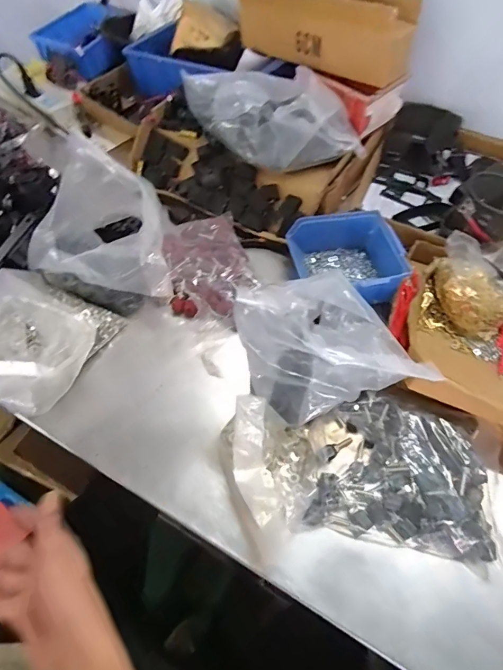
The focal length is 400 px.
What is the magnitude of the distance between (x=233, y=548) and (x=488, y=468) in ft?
0.897

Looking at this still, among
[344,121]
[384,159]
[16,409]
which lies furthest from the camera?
[384,159]

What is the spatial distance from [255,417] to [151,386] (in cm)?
15.0

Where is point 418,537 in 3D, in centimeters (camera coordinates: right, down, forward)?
(15.9, 19.3, 38.0)

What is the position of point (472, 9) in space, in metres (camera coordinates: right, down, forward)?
(0.964, -1.425, 1.751)

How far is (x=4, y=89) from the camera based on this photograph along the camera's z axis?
2.618 feet

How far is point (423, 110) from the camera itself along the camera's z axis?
2.333ft

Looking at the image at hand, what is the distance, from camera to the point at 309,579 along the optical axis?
0.371 meters

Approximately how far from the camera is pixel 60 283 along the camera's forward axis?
49.7cm

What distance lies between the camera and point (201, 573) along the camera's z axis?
102.5 cm

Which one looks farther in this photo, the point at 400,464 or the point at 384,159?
the point at 384,159

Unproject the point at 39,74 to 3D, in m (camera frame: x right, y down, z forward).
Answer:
(-0.434, -0.534, 0.820)

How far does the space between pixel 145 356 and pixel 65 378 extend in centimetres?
9.8

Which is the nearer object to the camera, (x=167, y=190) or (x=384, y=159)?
(x=167, y=190)

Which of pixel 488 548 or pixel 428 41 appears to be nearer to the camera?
pixel 488 548

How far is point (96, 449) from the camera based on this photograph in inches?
16.94

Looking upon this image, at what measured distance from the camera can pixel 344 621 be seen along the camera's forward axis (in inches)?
13.66

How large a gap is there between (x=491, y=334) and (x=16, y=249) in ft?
2.020

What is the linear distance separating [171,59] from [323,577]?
0.839 metres

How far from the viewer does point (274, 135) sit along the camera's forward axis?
54.9cm

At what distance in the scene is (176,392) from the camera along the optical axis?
47.4 centimetres

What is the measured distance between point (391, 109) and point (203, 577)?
1112 millimetres

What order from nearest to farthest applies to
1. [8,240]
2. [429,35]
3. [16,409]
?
[16,409], [8,240], [429,35]
